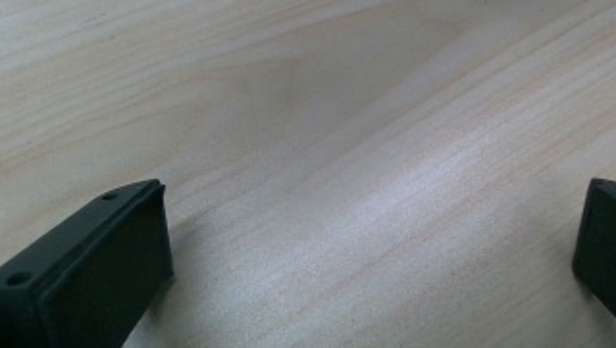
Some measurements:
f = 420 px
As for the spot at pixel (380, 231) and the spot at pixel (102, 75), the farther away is the spot at pixel (102, 75).
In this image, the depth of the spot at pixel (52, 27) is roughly 13.7 cm.
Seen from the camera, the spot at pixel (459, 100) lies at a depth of 11.8 cm.
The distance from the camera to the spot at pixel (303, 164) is 11.2 cm.
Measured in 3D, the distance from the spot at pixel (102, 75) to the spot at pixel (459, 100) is 10.6 cm.
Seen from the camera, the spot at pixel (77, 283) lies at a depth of 6.1 cm.
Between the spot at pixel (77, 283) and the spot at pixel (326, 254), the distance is 5.5 cm.
